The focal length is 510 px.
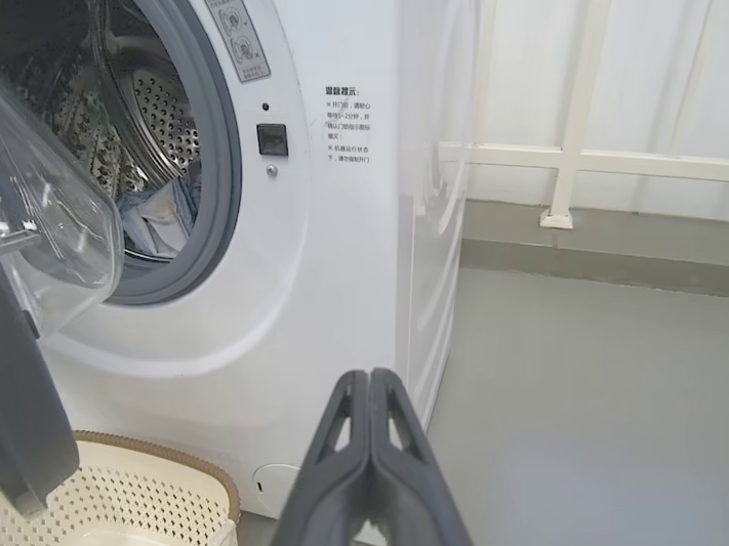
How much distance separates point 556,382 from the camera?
79.6 centimetres

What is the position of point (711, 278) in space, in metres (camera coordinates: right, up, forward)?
(0.690, -0.010, 1.019)

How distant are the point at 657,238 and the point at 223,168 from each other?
3.357 feet

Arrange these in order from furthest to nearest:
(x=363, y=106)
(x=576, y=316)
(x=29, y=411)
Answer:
(x=576, y=316)
(x=363, y=106)
(x=29, y=411)

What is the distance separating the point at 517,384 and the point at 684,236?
59.5 cm

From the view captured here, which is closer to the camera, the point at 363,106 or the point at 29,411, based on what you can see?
the point at 29,411

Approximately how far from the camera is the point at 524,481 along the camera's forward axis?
0.622 metres

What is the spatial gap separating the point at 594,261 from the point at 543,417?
46.4 centimetres

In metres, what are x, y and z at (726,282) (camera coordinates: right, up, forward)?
(0.718, -0.018, 1.013)

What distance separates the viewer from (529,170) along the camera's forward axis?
3.757 ft

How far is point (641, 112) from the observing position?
103.7cm

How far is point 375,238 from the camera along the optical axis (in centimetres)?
34.2

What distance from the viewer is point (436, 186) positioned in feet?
1.490

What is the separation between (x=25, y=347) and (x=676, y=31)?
3.768ft

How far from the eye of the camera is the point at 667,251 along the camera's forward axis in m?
1.040

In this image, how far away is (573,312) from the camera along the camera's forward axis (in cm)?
97.1

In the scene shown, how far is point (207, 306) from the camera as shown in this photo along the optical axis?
445 mm

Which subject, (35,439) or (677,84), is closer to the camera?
(35,439)

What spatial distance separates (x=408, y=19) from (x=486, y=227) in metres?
0.895

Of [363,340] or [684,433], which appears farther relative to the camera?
[684,433]

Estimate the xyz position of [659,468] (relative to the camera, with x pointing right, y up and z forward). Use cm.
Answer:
(37.4, -24.8, 63.5)

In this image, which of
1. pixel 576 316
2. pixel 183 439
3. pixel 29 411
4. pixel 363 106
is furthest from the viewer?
pixel 576 316

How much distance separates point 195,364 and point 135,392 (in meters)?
0.089
